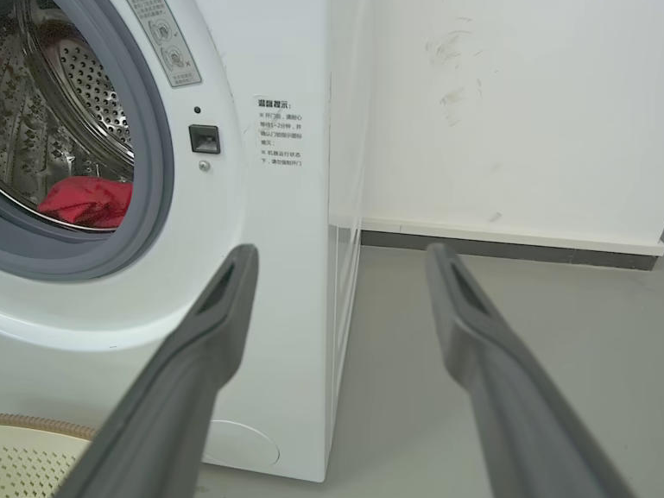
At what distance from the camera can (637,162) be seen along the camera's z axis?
0.834 meters

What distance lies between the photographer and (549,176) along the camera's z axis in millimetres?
883

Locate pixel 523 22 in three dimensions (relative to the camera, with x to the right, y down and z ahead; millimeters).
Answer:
(341, -404, 735)

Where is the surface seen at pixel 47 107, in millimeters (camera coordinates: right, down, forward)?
(-462, -230, 676)

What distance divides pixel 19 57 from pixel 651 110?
108.6 centimetres

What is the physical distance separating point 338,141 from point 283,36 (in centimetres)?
9.8

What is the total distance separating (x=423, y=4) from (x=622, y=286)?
0.734 meters

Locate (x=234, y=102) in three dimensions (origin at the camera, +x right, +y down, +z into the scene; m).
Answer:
(-0.069, -0.104, 0.296)

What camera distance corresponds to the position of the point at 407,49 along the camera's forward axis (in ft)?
2.616

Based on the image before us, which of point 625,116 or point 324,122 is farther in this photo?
point 625,116

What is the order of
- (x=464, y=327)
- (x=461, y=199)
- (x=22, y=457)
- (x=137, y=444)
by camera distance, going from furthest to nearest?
(x=461, y=199) > (x=22, y=457) > (x=464, y=327) > (x=137, y=444)

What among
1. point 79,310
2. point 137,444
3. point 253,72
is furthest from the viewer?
point 79,310

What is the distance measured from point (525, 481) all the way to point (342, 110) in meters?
0.315

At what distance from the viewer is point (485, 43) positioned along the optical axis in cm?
76.6

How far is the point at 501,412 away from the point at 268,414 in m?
0.459

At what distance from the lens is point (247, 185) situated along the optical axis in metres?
0.322

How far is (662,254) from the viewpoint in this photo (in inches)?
36.40

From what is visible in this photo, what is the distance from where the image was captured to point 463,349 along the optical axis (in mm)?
88

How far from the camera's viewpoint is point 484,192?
3.051 feet

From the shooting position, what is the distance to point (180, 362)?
0.077 m

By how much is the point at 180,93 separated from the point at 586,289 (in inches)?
36.50

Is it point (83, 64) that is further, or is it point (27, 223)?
point (83, 64)

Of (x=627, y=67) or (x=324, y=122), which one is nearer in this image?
(x=324, y=122)
